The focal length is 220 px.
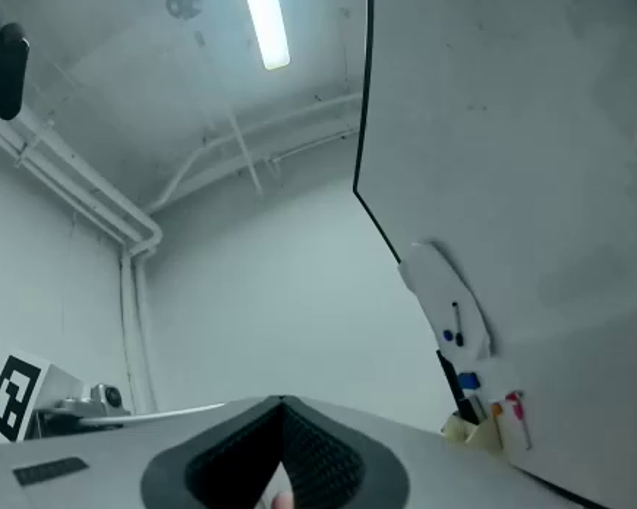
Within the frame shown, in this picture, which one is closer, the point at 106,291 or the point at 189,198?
the point at 106,291

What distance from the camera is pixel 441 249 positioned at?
17.95 inches

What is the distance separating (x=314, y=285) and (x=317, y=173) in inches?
53.10

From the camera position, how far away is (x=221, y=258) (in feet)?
6.647

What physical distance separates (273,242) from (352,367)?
4.341 feet

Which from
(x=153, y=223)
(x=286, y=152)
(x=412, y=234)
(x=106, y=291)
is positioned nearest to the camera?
(x=412, y=234)

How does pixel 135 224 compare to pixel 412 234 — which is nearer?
pixel 412 234

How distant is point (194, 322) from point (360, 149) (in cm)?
187.7

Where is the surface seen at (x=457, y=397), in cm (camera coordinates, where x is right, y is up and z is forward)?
(39.5, -36.6, 49.2)

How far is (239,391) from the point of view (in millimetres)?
1459

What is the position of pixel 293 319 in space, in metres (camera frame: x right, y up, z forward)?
(-0.196, -0.532, 1.748)

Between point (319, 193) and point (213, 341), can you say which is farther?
point (319, 193)

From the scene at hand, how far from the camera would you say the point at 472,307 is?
1.314 feet

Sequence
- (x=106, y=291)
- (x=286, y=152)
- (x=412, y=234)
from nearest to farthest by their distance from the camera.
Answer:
(x=412, y=234) < (x=106, y=291) < (x=286, y=152)

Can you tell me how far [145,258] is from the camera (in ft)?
6.098

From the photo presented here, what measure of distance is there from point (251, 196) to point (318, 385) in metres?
2.009

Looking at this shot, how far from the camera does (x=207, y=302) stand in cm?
181.2

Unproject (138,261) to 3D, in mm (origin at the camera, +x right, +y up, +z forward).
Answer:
(-1821, -11, 1817)

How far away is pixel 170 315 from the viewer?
1.739m

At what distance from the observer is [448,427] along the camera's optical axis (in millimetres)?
438

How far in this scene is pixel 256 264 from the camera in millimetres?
1991

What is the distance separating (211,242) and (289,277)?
0.923m

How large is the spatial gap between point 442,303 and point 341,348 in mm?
1305
